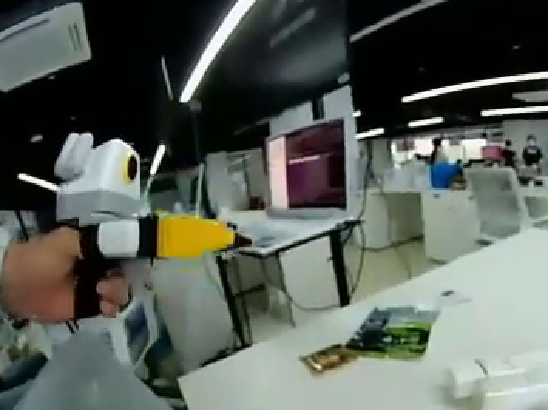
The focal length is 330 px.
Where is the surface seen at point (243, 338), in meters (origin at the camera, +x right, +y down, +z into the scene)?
(-0.179, 0.658, 1.564)

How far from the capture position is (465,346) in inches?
13.15

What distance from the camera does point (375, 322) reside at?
455 millimetres

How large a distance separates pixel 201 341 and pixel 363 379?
1.54 m

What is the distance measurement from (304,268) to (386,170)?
79.78 inches

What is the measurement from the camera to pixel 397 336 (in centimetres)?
39.9

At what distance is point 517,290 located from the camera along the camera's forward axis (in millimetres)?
447

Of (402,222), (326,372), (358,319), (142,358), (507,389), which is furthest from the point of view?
(402,222)

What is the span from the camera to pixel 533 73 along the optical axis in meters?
3.37

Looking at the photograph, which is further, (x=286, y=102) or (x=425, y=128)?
(x=425, y=128)

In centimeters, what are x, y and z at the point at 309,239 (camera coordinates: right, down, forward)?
(7.3, 7.1, 66.4)

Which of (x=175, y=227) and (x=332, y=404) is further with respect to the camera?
(x=332, y=404)

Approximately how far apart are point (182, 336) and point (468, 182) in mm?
1964

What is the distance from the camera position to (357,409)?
0.28 metres

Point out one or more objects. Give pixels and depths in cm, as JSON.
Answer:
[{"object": "packet", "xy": [394, 330], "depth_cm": 41.6}]

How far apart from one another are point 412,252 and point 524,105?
11.991ft

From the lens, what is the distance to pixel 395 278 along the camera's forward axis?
2600mm

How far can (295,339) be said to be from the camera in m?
0.47
